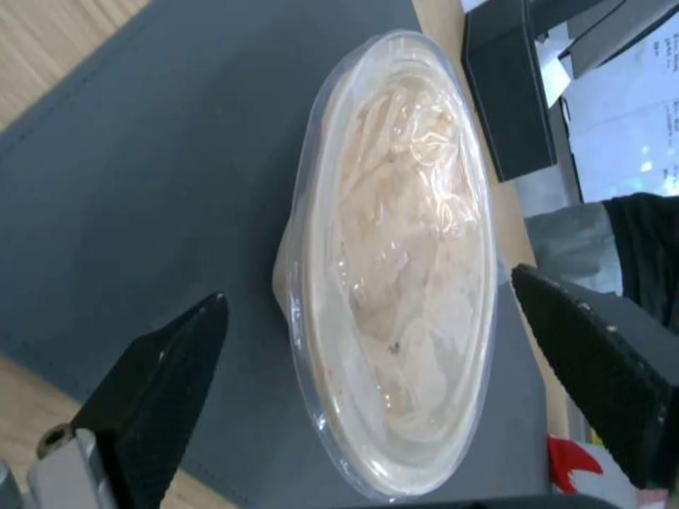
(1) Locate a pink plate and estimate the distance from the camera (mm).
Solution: I can't answer that: there isn't a pink plate in the photo.
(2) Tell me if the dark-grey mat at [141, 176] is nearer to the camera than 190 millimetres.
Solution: yes
